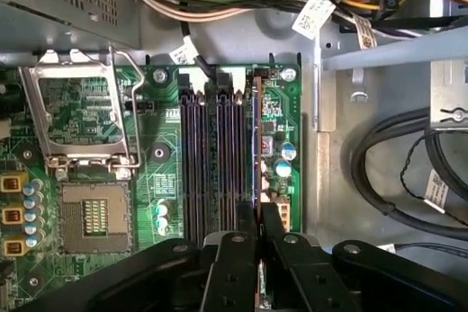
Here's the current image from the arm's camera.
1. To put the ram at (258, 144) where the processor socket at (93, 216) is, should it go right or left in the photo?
left
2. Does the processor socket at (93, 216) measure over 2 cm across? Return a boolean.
true
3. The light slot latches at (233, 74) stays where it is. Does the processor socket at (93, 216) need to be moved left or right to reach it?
right
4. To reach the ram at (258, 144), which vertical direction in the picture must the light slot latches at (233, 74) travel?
down
